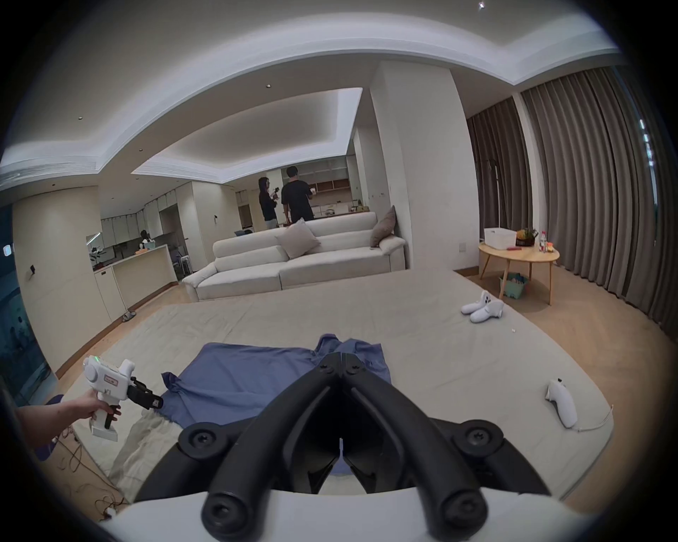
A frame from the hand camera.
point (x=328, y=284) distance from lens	109.7 cm
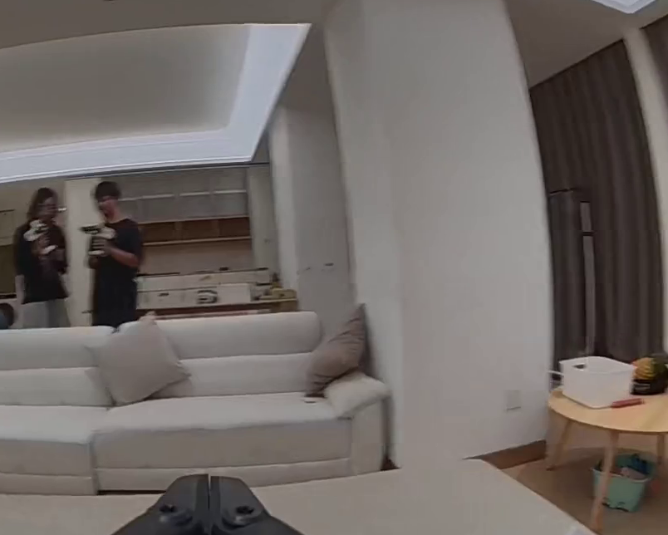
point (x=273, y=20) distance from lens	241.2 cm
